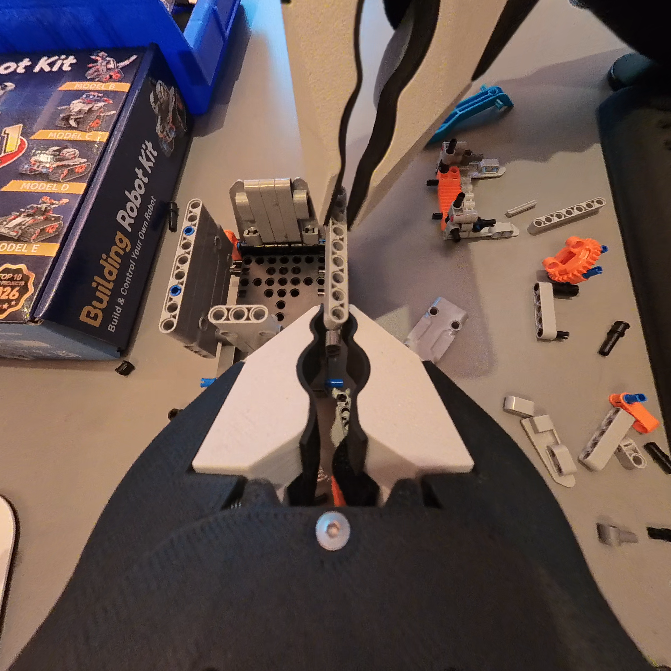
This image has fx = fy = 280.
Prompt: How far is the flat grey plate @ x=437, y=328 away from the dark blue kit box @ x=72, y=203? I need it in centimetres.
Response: Just about 22.9 cm.

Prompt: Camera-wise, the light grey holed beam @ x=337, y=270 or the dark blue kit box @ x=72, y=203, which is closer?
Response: The light grey holed beam is closest.

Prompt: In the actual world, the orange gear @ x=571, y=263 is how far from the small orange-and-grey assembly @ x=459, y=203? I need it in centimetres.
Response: roughly 7.8 cm

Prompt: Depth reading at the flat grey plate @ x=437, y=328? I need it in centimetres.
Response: About 18.0 cm.

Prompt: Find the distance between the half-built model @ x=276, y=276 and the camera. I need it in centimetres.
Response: 17.7 cm or so.

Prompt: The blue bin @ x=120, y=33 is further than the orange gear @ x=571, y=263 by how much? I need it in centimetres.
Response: 3.0 cm.

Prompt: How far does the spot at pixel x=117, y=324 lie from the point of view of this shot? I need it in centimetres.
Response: It's about 18.3 cm away.

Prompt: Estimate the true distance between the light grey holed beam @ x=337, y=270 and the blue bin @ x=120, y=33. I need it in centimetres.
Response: Around 26.4 cm.

